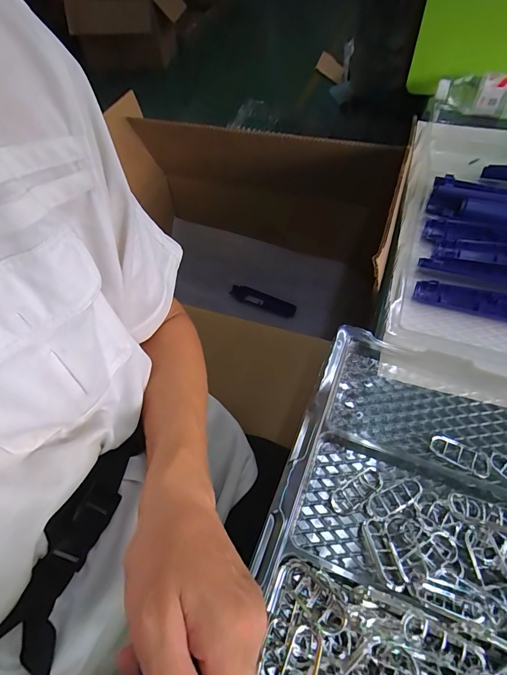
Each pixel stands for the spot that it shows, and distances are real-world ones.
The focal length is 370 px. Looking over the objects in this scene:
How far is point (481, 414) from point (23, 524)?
0.40m

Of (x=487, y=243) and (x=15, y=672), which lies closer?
(x=15, y=672)

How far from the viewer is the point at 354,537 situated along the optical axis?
30.7 cm

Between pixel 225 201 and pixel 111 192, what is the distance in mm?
716

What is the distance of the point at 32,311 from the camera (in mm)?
226

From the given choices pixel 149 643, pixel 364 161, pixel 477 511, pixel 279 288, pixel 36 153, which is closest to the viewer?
pixel 149 643

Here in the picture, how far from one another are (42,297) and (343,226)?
718 mm

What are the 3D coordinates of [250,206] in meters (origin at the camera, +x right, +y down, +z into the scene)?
(-0.008, -0.324, 0.906)

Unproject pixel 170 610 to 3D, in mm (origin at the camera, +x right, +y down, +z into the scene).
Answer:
(-42, 138, 186)

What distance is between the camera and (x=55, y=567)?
26.9 cm

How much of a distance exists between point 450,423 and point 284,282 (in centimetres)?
59.6

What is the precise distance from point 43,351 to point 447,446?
34.5 centimetres

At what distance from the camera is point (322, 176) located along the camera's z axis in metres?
0.71

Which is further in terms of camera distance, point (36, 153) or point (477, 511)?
point (477, 511)

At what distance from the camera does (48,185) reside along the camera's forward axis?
0.22 m

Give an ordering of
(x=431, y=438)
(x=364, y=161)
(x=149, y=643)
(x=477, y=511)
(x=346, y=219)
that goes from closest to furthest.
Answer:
(x=149, y=643) → (x=477, y=511) → (x=431, y=438) → (x=364, y=161) → (x=346, y=219)

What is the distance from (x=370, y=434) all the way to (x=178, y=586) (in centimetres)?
22.5

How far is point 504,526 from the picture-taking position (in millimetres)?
296

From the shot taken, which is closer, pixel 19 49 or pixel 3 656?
pixel 19 49

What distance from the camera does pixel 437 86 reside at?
682mm

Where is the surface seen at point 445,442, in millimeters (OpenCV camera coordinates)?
(178, 98, 340)

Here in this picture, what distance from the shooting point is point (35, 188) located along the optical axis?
0.21 meters

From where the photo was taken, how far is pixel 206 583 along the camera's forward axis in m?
0.20
